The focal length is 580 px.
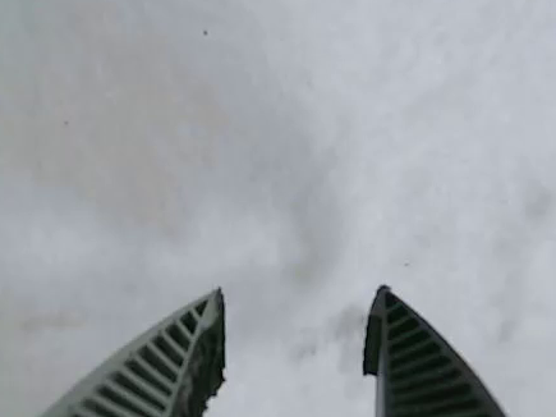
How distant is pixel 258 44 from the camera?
0.126m

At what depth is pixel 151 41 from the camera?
12.5 cm

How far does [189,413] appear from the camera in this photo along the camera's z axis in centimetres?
9.4

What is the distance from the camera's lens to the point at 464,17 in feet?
0.416

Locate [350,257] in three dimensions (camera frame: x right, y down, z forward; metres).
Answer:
(0.017, 0.012, 0.137)

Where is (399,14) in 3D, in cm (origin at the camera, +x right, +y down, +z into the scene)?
(2.6, -4.2, 12.6)

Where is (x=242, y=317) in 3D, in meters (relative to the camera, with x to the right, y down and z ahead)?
(-0.009, 0.026, 0.139)

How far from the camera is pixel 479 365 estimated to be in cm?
14.5

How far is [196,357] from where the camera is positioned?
102 mm

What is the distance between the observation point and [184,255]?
135 mm

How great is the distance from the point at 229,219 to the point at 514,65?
0.236 ft

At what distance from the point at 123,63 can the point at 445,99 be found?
0.236ft

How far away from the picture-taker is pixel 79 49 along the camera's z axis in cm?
12.5

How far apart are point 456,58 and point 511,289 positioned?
0.056m

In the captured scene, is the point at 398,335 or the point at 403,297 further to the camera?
the point at 403,297

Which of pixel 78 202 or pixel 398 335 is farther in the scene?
pixel 78 202

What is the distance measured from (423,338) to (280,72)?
2.50 inches

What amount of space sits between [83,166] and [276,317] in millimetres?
58

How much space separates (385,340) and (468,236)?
0.046 meters

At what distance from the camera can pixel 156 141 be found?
0.130 m
